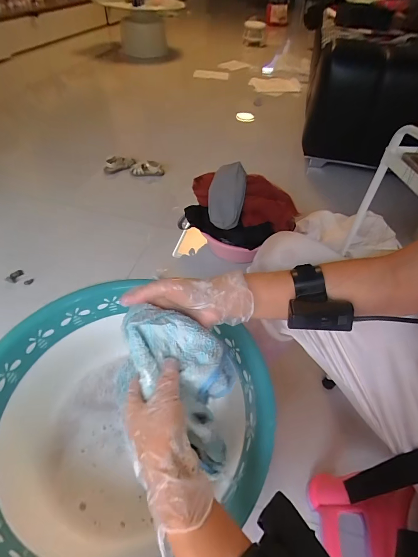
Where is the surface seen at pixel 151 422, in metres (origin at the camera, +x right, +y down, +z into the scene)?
(-0.051, 0.129, 0.277)

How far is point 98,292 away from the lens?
0.489m

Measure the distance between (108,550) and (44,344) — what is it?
272mm

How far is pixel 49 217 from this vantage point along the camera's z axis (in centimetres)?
121.3

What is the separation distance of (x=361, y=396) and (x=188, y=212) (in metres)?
0.811

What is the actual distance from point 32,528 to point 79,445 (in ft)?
0.328

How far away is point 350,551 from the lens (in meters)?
0.565

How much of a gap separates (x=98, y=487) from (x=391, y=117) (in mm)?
1897

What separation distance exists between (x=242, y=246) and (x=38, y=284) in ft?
2.191

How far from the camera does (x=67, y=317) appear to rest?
0.475 metres

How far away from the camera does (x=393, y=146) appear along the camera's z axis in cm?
52.8

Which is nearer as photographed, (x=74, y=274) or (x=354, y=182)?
(x=74, y=274)

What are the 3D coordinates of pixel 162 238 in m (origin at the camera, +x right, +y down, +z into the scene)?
(-0.195, -0.173, 1.305)

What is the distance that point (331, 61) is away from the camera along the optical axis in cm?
139.3

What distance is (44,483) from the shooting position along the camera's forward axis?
0.425 meters

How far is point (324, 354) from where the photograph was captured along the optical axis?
436mm

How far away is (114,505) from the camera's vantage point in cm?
40.8

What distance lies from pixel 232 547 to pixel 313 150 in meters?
1.678

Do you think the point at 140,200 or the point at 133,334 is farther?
the point at 140,200

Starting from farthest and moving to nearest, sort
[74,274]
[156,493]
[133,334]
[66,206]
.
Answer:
[66,206] > [74,274] > [133,334] > [156,493]

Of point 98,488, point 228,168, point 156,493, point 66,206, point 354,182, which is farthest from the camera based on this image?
point 354,182

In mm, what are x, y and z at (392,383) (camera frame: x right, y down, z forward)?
(238, 136, 388)

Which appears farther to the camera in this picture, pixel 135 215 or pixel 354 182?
pixel 354 182
